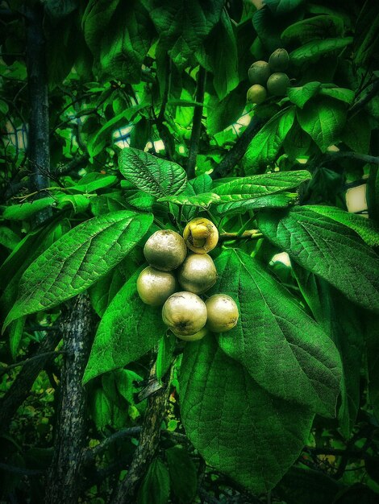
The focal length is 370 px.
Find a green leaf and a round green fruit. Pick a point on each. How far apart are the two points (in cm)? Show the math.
Green leaf: pixel (277, 336), depth ≈ 20.8 cm
Round green fruit: pixel (185, 313), depth ≈ 19.3 cm
Difference across the image ≈ 5.4 cm
Depth difference = 20.8 - 19.3 = 1.5 cm
Distance = √(difference across the image² + depth difference²) = √(5.4² + 1.5²) = 5.6 cm
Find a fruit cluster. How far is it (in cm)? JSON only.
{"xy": [189, 280], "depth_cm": 20.8}
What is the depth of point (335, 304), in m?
0.27
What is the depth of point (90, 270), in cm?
19.7
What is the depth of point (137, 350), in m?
0.21
